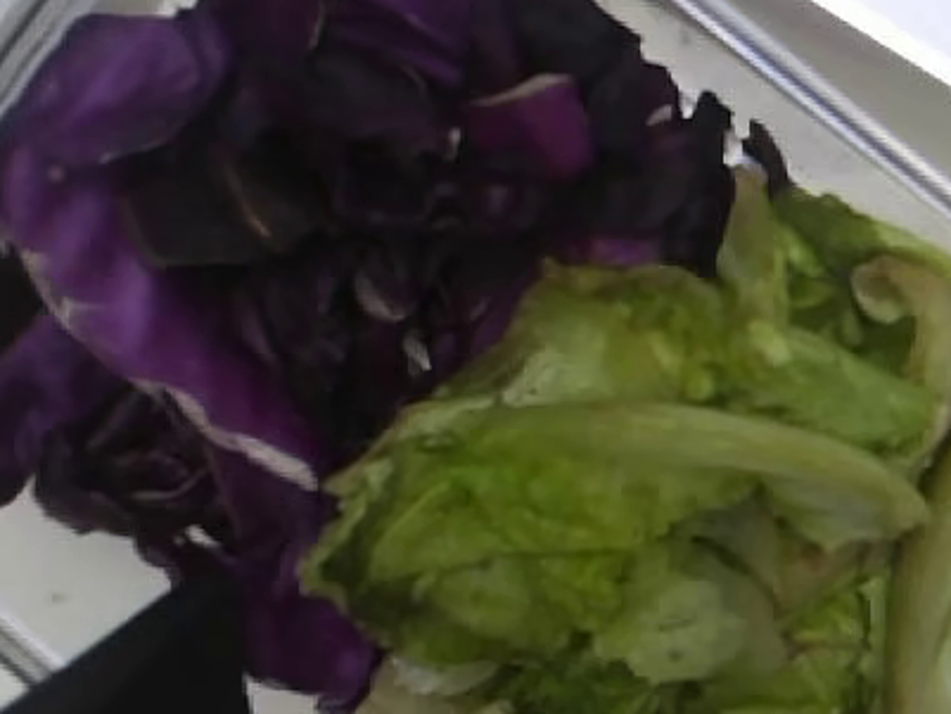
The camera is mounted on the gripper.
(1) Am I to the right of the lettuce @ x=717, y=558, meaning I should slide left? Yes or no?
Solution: no
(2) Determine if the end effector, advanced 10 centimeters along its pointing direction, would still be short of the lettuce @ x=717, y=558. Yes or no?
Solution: no
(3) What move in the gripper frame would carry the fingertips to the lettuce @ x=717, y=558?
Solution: right: 1.4 centimeters, down: 2.1 centimeters, forward: 5.7 centimeters
